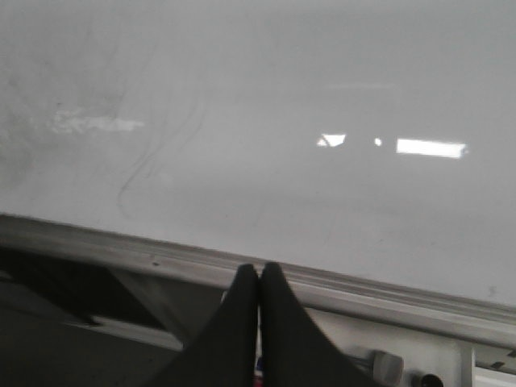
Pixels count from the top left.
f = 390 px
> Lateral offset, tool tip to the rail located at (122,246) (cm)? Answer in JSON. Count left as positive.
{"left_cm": 7.7}
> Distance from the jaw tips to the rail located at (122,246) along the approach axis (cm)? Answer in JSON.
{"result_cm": 9.8}
